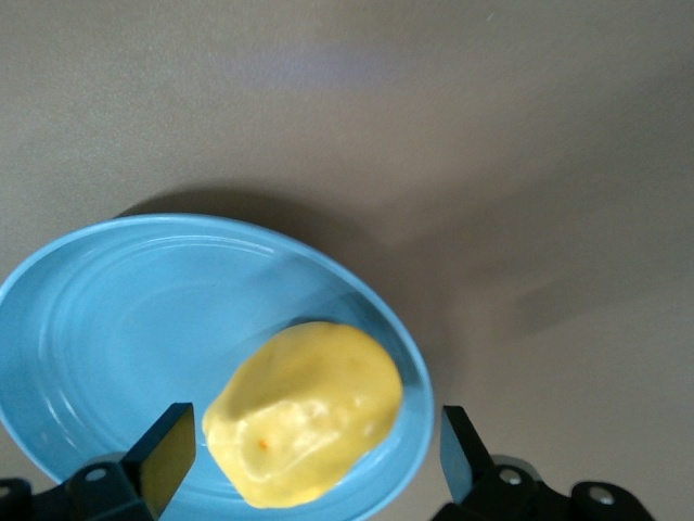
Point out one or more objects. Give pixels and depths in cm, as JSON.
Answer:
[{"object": "potato", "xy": [303, 413], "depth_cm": 15.8}]

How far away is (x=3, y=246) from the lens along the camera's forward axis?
0.608ft

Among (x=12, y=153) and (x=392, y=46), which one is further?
(x=12, y=153)

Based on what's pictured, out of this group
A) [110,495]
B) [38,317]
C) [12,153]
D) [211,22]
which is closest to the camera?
[110,495]

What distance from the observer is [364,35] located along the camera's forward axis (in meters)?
0.144

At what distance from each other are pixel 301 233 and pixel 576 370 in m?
0.149

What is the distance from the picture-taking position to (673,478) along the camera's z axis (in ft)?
0.769

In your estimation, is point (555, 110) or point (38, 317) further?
point (38, 317)

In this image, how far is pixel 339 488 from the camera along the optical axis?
0.768ft

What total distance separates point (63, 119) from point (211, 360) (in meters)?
0.120

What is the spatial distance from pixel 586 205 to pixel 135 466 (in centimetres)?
18.0

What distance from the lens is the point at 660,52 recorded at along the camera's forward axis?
0.143 metres

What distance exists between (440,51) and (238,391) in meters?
0.149

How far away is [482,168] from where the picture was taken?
16.2 centimetres

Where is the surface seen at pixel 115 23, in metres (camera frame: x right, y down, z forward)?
(-0.082, -0.083, 0.145)

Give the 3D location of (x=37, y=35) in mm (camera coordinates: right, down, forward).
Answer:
(-110, -80, 147)

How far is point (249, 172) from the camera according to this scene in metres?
0.166

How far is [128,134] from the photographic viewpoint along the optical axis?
16.1 centimetres
